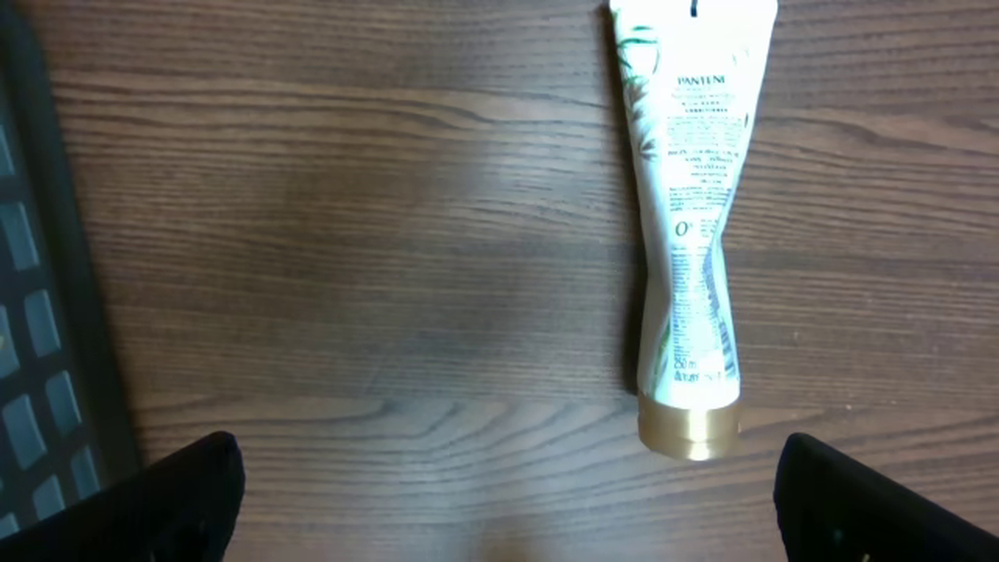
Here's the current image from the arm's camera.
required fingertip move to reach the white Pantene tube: right by 8cm, up by 7cm and forward by 17cm
